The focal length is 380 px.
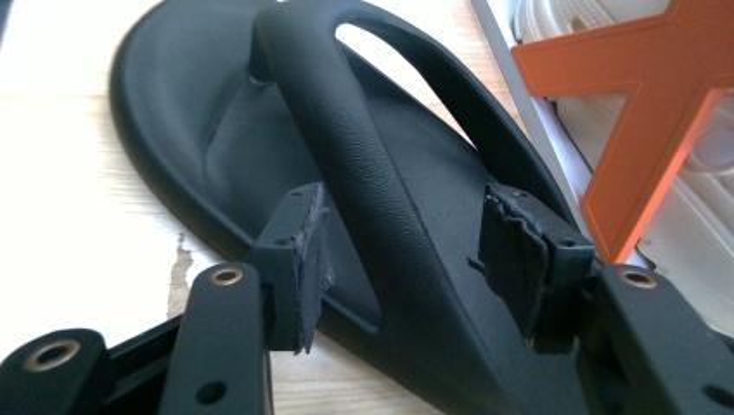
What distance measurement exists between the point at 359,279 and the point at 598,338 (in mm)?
83

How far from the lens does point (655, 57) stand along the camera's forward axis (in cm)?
15.5

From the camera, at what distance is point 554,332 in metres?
0.081

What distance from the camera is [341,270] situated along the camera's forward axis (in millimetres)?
140

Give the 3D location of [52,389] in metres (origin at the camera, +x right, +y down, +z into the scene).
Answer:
(-0.040, 0.023, 0.048)

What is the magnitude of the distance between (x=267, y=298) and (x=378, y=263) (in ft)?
0.107

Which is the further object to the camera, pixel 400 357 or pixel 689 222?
pixel 689 222

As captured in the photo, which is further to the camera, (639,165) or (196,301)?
(639,165)

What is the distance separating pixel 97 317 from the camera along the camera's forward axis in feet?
0.430

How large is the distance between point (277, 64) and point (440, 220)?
11.3 cm

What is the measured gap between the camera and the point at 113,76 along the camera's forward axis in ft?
0.492

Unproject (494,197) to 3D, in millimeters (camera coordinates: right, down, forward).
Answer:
(34, -3, 102)

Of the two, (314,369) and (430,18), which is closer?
(314,369)

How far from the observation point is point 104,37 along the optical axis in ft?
0.577

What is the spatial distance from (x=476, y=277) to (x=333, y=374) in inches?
3.08

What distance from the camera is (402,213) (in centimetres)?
9.3

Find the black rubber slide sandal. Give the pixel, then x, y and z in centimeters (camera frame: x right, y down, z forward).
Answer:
(286, 173), at (-3.5, -1.5, 16.2)

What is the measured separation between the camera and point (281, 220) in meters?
0.085
